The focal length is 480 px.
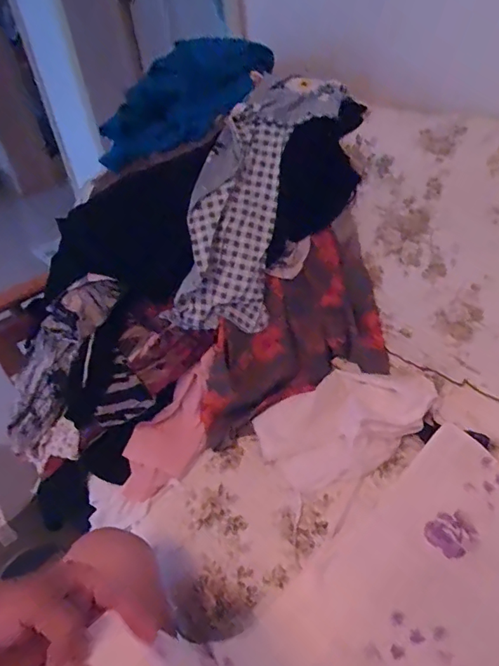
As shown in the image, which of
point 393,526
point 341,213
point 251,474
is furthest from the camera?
point 341,213

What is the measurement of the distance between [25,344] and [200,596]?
1.801ft

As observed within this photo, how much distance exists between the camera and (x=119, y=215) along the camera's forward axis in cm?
81.6

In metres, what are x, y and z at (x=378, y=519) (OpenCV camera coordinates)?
(0.191, 0.277, 0.718)

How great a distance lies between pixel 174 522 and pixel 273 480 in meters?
0.170

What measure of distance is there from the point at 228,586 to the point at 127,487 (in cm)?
22.4

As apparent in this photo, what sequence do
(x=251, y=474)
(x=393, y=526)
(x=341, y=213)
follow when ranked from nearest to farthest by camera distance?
1. (x=393, y=526)
2. (x=251, y=474)
3. (x=341, y=213)

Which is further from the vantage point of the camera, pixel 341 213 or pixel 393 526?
pixel 341 213

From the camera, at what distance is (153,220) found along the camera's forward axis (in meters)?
0.837

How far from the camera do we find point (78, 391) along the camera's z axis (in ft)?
2.592

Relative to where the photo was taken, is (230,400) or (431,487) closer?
(431,487)

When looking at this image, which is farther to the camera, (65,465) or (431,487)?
(65,465)

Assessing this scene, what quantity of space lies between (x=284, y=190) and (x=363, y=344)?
12.61 inches

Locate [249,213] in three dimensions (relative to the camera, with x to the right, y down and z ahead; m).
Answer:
(0.001, -0.207, 0.835)

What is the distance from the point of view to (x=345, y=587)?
65.4 cm

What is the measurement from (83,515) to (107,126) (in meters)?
0.690

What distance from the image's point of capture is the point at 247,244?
2.727 ft

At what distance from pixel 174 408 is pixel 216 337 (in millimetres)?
140

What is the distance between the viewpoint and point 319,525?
0.720m

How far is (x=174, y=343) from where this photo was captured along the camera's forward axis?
32.34 inches

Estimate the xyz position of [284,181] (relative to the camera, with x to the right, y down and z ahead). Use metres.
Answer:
(0.062, -0.265, 0.844)

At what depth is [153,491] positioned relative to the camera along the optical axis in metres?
0.761

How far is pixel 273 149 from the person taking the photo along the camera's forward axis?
851mm
